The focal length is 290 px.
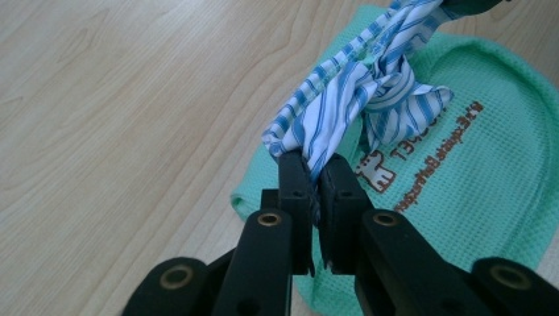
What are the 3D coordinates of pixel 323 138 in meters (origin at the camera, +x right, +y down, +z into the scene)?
(0.014, -0.006, 0.093)

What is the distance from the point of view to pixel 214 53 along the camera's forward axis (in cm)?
21.1

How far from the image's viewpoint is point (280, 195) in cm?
7.8

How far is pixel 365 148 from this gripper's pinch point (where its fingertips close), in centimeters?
6.5

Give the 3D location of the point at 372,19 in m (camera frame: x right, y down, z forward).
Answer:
(0.064, -0.096, 0.196)

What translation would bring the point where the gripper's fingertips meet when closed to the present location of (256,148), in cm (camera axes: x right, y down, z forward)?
(-2.4, -1.4, 6.8)

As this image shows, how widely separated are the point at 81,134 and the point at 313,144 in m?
0.186

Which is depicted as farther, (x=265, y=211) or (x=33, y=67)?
(x=33, y=67)

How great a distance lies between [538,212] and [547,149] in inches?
1.49

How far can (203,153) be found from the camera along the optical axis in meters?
0.185

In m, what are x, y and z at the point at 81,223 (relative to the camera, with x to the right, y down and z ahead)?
(-0.125, 0.041, 0.179)

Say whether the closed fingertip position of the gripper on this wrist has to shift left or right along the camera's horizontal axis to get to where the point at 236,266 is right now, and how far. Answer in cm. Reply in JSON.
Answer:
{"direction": "left", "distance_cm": 1.8}

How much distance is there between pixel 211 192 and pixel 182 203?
1.9cm

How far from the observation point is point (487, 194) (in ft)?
0.507

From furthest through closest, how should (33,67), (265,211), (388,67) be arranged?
(33,67)
(388,67)
(265,211)

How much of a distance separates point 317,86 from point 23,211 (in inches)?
8.16

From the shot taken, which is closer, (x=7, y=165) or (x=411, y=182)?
(x=411, y=182)

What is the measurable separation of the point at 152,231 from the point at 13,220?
0.098 m

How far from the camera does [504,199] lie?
15.4 cm

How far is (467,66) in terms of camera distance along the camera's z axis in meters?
0.180

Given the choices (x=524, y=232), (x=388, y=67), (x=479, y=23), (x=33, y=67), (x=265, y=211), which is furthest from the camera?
(x=33, y=67)

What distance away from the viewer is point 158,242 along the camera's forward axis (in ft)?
0.556

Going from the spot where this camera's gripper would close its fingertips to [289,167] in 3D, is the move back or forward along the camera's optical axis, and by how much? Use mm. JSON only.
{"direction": "back", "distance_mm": 21}

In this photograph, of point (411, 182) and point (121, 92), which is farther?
point (121, 92)

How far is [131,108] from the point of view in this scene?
0.668 feet

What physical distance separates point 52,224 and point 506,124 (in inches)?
11.18

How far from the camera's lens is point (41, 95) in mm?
218
